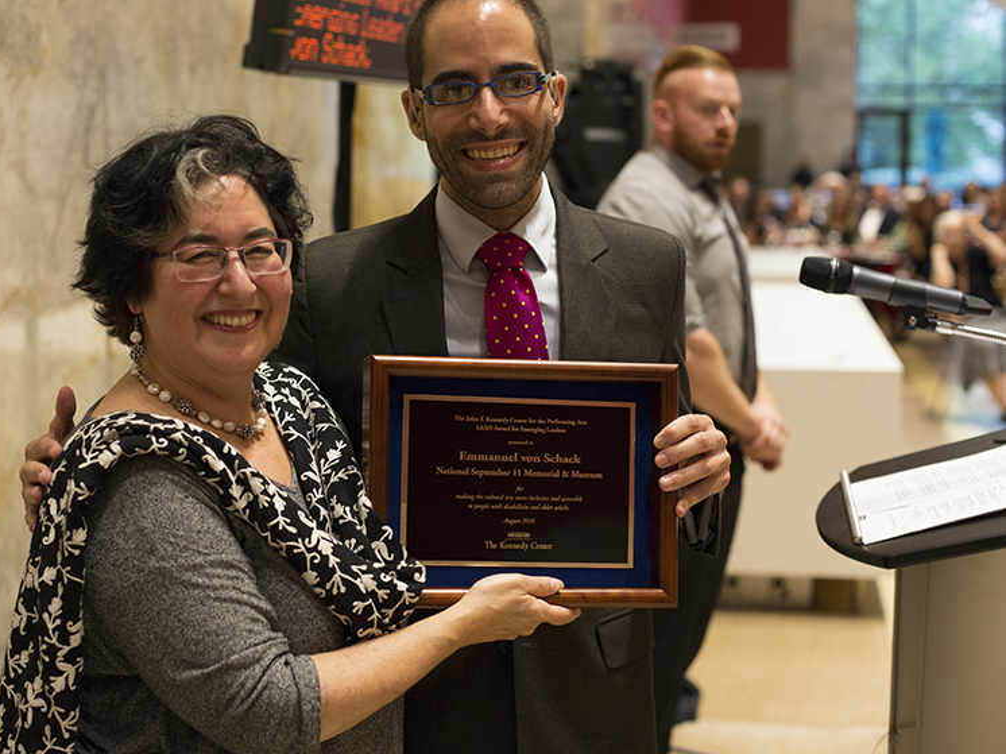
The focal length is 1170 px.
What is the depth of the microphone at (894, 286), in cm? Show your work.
Opposite edges: (800, 269), (991, 307)
True size across the line of sight ≈ 32.8 cm
Apparent size = √((991 - 800)² + (307 - 269)²) = 195 px
Depth = focal length · true size / apparent size = 1170 · 32.8 / 195 = 196.8 cm
